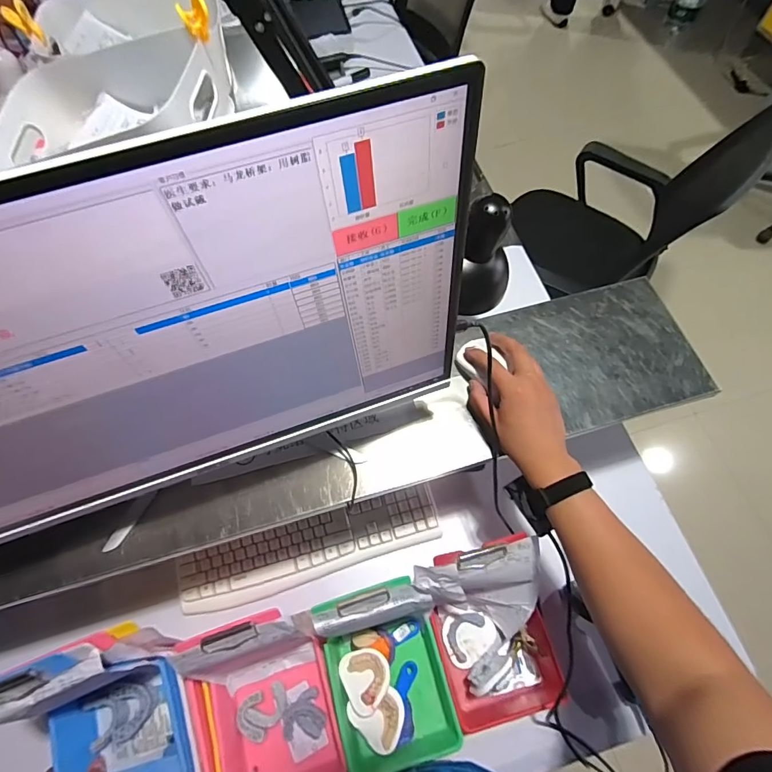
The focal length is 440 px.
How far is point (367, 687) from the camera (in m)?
0.60
